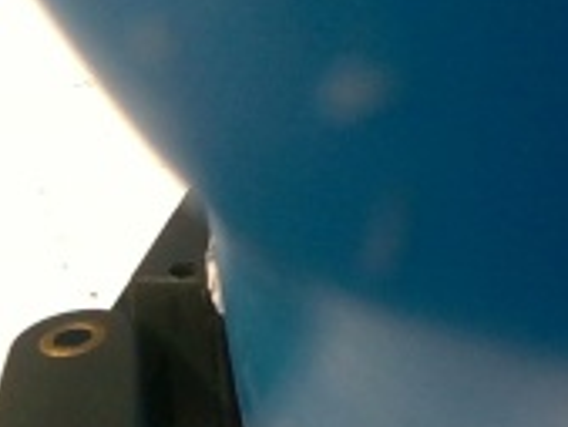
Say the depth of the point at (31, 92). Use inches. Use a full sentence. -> The point at (31, 92) appears at a camera distance of 9.7 inches.
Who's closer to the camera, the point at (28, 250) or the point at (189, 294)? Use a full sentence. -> Of the point at (28, 250) and the point at (189, 294), the one in front from the camera's view is the point at (189, 294).
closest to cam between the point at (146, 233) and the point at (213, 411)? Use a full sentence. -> Comparing the point at (146, 233) and the point at (213, 411), the smaller distance from the camera belongs to the point at (213, 411).
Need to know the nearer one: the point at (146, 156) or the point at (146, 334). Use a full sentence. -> Of the point at (146, 156) and the point at (146, 334), the camera is closer to the point at (146, 334).
